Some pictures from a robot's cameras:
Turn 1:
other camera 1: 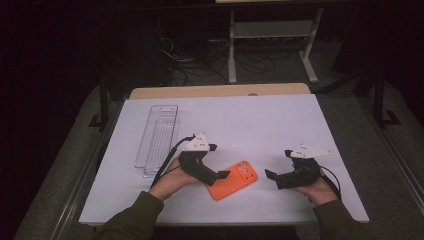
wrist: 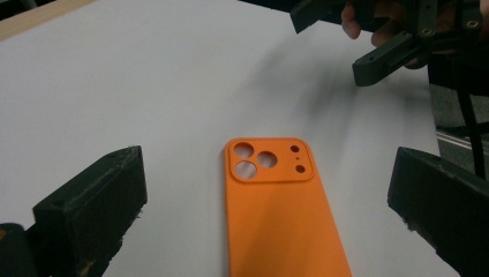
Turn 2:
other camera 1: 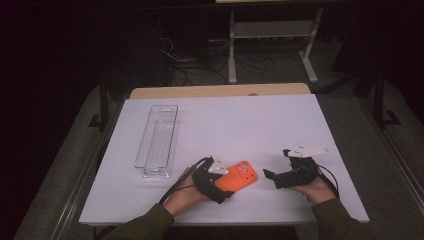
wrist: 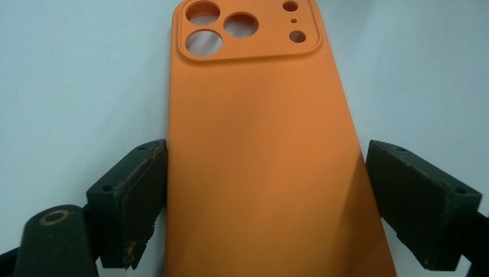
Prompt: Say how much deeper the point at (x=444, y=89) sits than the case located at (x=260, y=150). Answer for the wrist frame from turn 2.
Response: About 3.6 centimeters.

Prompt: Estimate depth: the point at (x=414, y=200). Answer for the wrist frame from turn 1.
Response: About 7.5 centimeters.

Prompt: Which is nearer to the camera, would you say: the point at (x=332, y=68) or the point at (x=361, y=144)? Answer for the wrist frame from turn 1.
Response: The point at (x=361, y=144).

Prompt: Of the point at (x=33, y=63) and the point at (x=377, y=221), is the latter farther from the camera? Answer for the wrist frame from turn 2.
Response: No.

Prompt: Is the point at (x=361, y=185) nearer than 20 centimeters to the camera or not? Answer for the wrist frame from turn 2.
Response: Yes.

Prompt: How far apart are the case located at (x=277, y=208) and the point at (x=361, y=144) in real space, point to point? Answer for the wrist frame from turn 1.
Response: About 11.9 centimeters.

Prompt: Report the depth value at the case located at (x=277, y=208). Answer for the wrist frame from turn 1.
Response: About 17.6 centimeters.

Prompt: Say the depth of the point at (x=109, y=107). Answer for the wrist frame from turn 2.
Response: About 11.7 centimeters.

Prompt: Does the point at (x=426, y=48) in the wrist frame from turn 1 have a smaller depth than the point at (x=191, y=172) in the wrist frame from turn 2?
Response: No.

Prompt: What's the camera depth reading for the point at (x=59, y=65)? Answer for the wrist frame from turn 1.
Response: About 27.7 centimeters.

